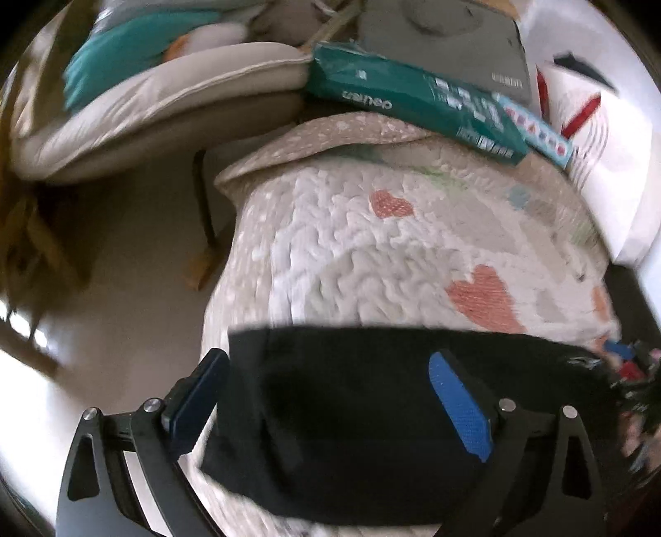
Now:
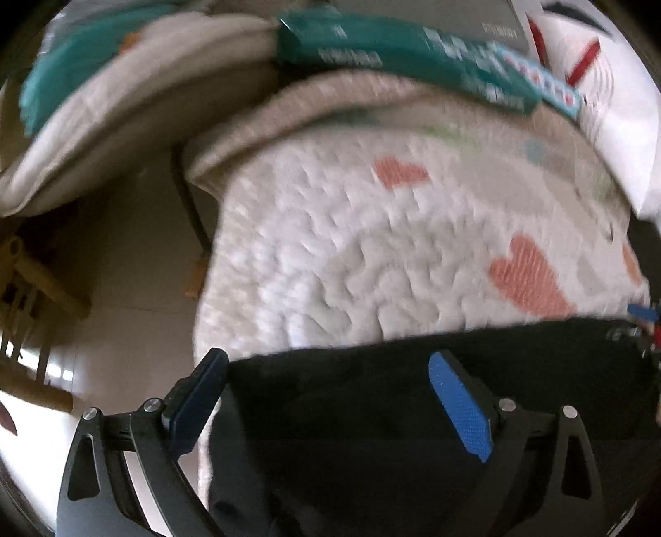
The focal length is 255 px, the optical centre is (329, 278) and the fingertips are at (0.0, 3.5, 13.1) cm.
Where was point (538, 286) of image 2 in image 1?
[493, 307]
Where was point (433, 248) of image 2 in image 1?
[407, 267]
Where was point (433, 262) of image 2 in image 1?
[404, 276]
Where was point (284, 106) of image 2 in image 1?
[305, 135]
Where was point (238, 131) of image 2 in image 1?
[265, 150]
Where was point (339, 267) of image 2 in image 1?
[334, 271]
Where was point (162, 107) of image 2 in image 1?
[202, 115]
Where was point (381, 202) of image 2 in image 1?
[372, 227]
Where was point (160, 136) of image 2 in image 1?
[196, 140]
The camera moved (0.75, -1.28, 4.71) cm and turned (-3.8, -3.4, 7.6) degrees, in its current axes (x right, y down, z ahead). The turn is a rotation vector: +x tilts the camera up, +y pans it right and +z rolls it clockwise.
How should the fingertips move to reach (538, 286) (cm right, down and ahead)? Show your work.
Same point in image 1: (493, 307)
Lens distortion: too large to triangulate
Depth by eye ≈ 14.3 cm
Right of the camera ≈ 15.7 cm
Down from the camera ≈ 0.6 cm
Offset = (right, down, depth) - fingertips = (15.7, 0.6, 14.3) - (0.0, 3.5, 13.1) = (15.7, -2.9, 1.2) cm
Between the fingers? no
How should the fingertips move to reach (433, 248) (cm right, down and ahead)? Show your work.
Same point in image 1: (407, 267)
Lens distortion: too large to triangulate
Depth by eye ≈ 14.4 cm
Right of the camera ≈ 6.3 cm
Down from the camera ≈ -1.8 cm
Offset = (right, down, depth) - fingertips = (6.3, -1.8, 14.4) - (0.0, 3.5, 13.1) = (6.3, -5.3, 1.3) cm
Between the fingers? no
